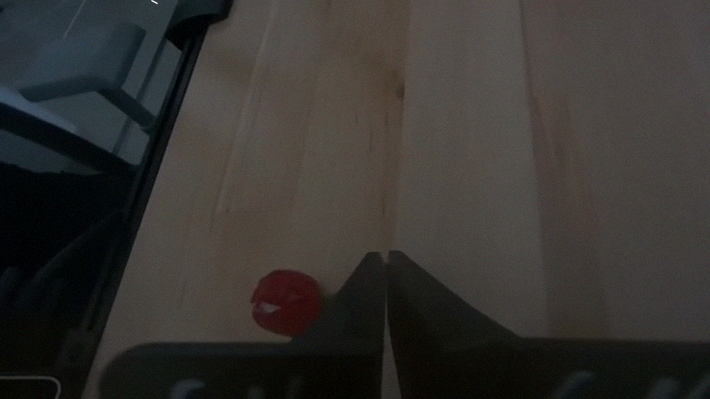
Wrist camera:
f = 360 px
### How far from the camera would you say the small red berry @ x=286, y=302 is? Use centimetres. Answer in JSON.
{"result_cm": 12.1}

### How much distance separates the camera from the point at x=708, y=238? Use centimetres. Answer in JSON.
{"result_cm": 9.1}

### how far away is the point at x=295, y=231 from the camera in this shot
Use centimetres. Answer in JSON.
{"result_cm": 15.2}

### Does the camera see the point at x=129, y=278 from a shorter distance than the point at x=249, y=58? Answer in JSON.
{"result": true}

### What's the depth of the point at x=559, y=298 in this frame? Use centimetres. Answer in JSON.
{"result_cm": 10.0}

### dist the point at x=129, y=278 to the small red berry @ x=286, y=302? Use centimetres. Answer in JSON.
{"result_cm": 11.3}

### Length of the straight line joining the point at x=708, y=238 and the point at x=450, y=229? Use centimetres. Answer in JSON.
{"result_cm": 6.5}

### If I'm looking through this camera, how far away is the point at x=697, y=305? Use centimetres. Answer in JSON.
{"result_cm": 8.7}

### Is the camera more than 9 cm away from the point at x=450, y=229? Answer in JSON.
{"result": true}

